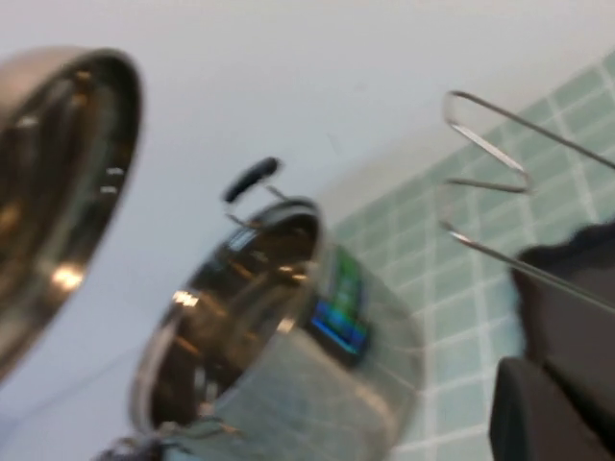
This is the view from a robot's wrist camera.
(1) Give me the depth of pixel 523,151. Answer in cm.
Solution: 52.7
(2) Pixel 599,308 or pixel 281,125, which one's closer?
Solution: pixel 599,308
(3) Depth of pixel 173,270 from the viewer (cm)?
Solution: 86.4
